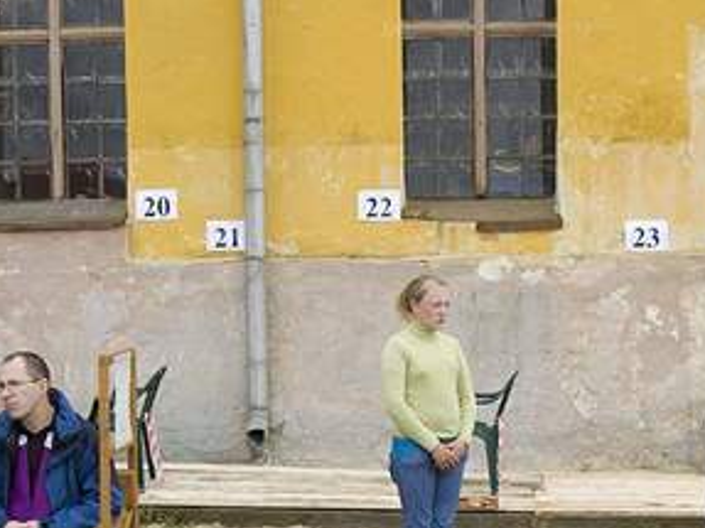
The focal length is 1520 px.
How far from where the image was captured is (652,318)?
37.3 feet

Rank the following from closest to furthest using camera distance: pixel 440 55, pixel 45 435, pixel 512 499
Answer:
pixel 45 435
pixel 512 499
pixel 440 55

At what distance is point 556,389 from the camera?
1139 centimetres

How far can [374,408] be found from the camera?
1148 cm

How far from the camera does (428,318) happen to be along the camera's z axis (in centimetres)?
739

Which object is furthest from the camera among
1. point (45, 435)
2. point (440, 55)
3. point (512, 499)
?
point (440, 55)

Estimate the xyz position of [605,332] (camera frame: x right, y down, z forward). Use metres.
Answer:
(1.89, 0.51, 11.38)

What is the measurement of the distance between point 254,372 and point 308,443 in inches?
27.5

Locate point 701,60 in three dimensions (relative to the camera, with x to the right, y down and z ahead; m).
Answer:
(2.58, -1.51, 11.30)

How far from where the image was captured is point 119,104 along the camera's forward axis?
1207 centimetres

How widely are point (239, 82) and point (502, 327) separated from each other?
8.90ft

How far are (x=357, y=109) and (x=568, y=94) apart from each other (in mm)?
1579

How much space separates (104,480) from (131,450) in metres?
0.35

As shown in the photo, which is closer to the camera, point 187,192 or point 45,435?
point 45,435

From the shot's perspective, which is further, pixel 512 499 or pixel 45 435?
pixel 512 499

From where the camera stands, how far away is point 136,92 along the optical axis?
1158cm

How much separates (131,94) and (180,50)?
1.69 feet

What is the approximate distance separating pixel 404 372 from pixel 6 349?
5291mm

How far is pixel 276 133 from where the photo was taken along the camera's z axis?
11469mm

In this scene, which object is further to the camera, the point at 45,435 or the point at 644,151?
the point at 644,151

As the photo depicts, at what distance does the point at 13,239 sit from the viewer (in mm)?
11662

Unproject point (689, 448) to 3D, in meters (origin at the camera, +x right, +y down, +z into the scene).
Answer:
(2.51, 1.38, 11.39)

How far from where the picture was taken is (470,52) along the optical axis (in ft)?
39.1
